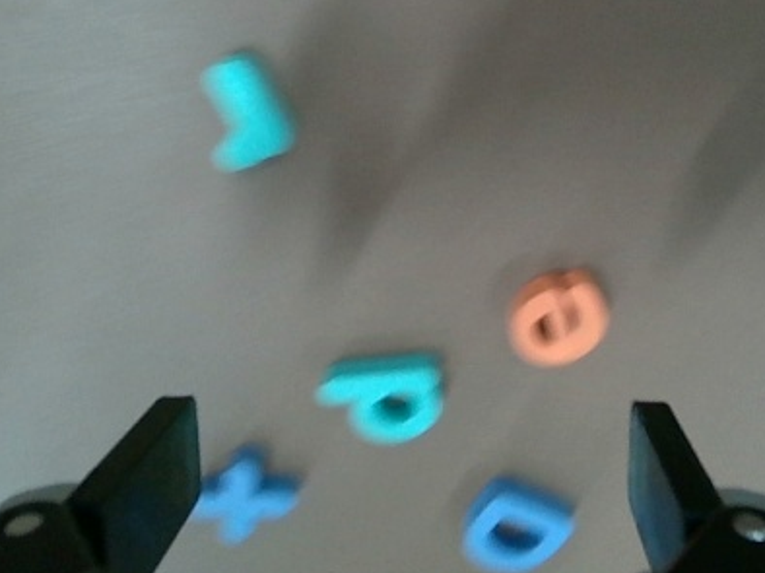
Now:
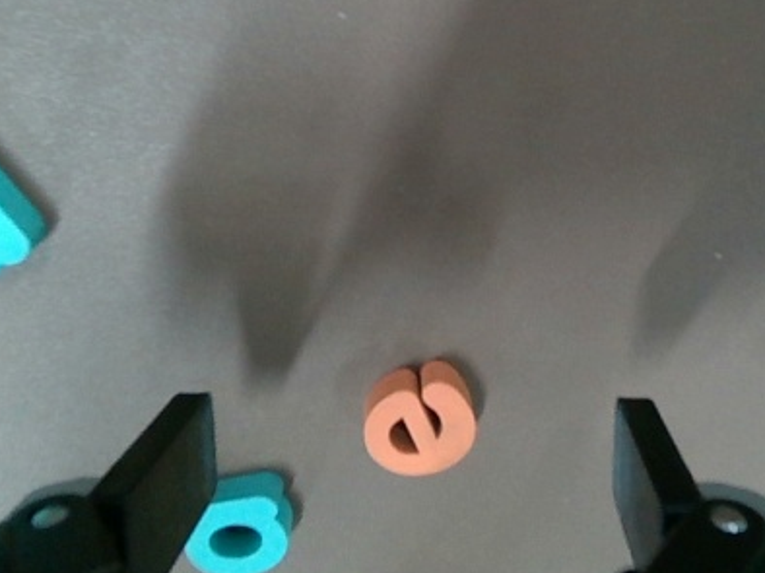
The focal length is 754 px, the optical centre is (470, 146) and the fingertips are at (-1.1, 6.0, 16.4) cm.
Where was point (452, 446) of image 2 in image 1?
[585, 338]
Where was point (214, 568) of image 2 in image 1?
[375, 430]
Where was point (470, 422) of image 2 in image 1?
[602, 319]
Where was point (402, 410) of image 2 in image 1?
[548, 307]
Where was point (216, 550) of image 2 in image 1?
[377, 416]
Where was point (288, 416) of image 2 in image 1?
[449, 306]
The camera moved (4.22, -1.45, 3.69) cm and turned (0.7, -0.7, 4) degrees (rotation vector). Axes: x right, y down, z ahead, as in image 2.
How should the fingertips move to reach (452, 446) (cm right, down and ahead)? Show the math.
Same point in image 1: (585, 338)
Lens distortion: small
Without the rotation = (585, 338) rotated by (-0.7, 0.7, -4) degrees = (608, 339)
Parallax in x = 608 − 452 = 156 px
Pixels from centre = 608 − 470 = 138 px
Depth = (focal length × move right − pixels from centre × move ahead) ÷ parallax = (754 × 4.22 − 138 × 3.69) ÷ 156 = (3181.88 − 509.22) ÷ 156 = 2672.66 ÷ 156 = 17.1 cm
Right of the camera = (x − centre x) × depth ÷ focal length = (452 − 470) × 17.1 ÷ 754 = -0.4 cm
Down from the camera = (y − centre y) × depth ÷ focal length = (446 − 146) × 17.1 ÷ 754 = 6.8 cm
Offset = (right, down, depth) − fingertips = (-0.4, 6.8, 17.1) − (-1.1, 6.0, 16.4) = (0.7, 0.8, 0.7) cm
Would the fingertips close on that exact spot? maybe
